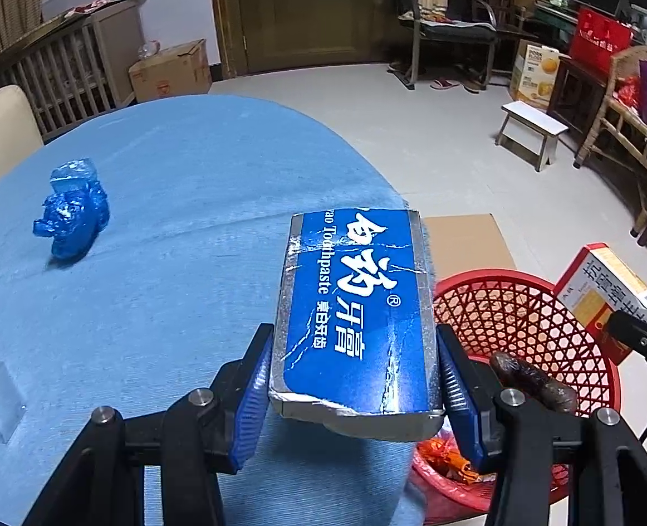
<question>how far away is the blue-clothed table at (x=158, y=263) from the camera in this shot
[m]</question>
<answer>0.290 metres</answer>
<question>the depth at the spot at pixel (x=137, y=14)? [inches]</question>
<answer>63.9 inches</answer>
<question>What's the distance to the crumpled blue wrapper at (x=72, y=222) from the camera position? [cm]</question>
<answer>27.6 centimetres</answer>
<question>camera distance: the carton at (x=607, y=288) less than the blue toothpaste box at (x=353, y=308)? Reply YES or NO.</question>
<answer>NO</answer>
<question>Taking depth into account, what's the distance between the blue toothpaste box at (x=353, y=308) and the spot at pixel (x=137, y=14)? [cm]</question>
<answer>262.2 centimetres</answer>
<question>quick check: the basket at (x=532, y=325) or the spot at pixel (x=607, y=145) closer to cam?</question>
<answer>the basket at (x=532, y=325)</answer>
